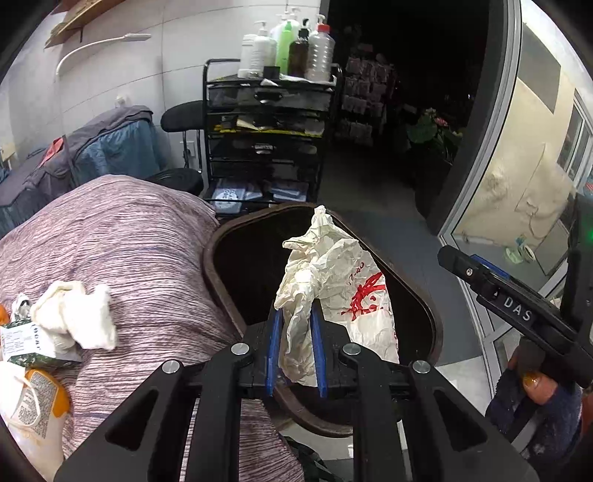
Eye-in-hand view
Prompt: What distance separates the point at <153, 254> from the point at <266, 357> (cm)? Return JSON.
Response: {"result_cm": 17.4}

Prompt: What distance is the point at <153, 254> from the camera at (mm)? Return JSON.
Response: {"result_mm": 188}

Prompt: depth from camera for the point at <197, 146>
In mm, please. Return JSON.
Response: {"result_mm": 906}

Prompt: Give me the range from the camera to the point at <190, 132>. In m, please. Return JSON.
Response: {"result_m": 0.841}

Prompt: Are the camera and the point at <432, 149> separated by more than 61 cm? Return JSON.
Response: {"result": true}

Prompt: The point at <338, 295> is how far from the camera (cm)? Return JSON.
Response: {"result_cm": 13.4}

